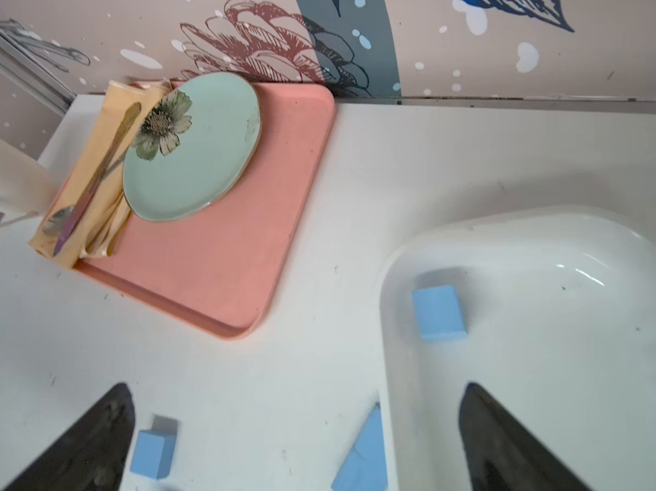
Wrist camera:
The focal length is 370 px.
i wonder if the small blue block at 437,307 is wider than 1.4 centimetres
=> Yes.
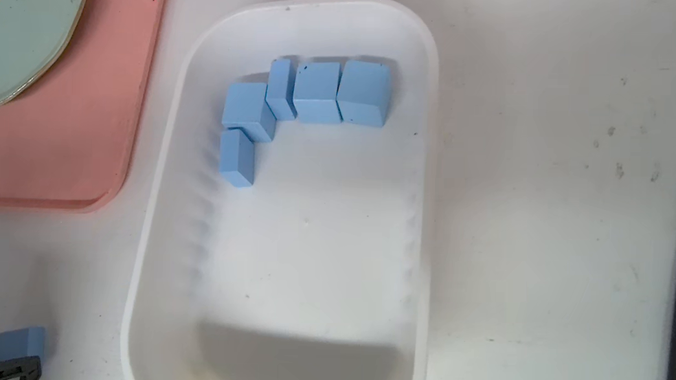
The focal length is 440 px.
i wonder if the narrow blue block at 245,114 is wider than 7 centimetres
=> No.
